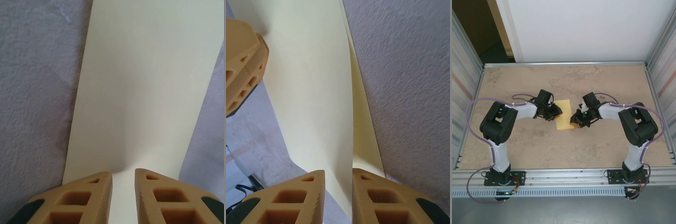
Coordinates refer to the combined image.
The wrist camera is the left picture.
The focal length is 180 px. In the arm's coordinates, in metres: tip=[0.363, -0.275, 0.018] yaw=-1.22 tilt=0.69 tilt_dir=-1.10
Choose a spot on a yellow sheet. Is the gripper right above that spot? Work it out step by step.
Yellow sheet: at (149, 84)
Spot straight below the gripper: (117, 174)
Offset right in the picture: about 0.018 m
Offset up in the picture: about 0.046 m
Picture right, in the arm's axes = (cos(yaw), sin(yaw)) = (cos(-1.22), sin(-1.22)) = (0.344, -0.939)
Picture up, in the arm's axes = (-sin(yaw), cos(yaw)) = (0.939, 0.344)
Move = offset right * picture right + offset up * picture up = 0.018 * (0.344, -0.939) + 0.046 * (0.939, 0.344) = (0.049, -0.001) m
New position = tip + move = (0.363, -0.275) + (0.049, -0.001) = (0.412, -0.276) m
Length of the move = sqrt(0.049^2 + (-0.001)^2) = 0.049 m
Lined up (within 0.02 m)? 0.049 >= 0.02, so no
